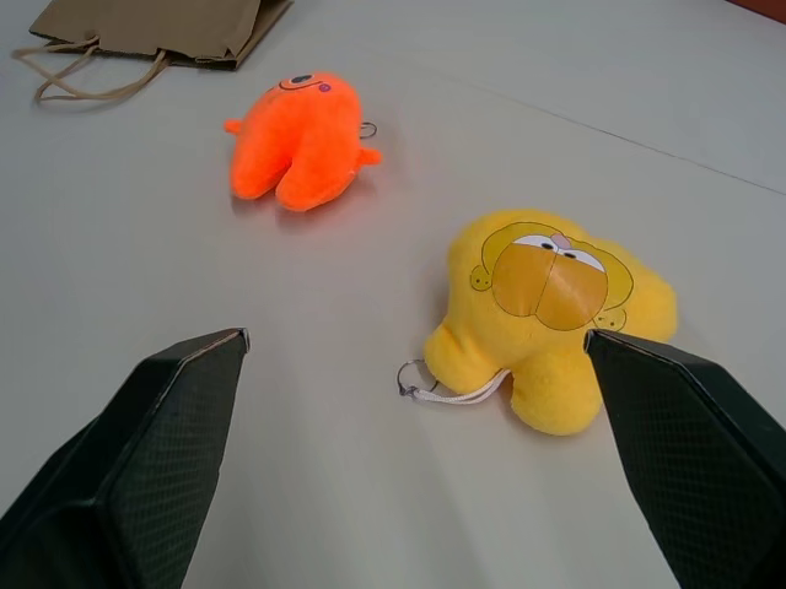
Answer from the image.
From the image, the width of the orange toy at [299, 138] is estimated at 3.2 inches.
The camera depth at the orange toy at [299, 138] is 11.1 inches.
The yellow-orange toy at [536, 282] is at a depth of 7.6 inches.
In this image, the depth of the bag at [200, 33] is roughly 16.3 inches.
